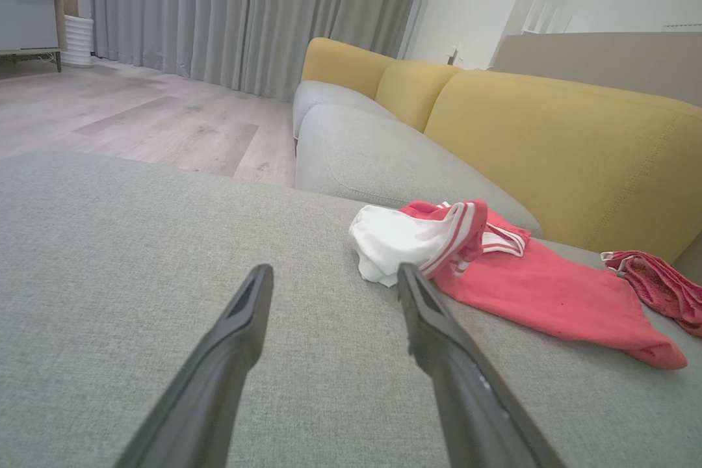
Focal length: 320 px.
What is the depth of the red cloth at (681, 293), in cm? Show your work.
Actual size ≈ 5.0 cm
Edges: (669, 317), (689, 280)
Apparent size = √((689 − 669)² + (317 − 280)²) = 42 px
Depth = focal length × actual size / apparent size = 320 × 5.0 / 42 = 38.1 cm
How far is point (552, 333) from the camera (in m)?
0.27
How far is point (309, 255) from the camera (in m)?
0.29
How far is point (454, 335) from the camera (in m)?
0.08
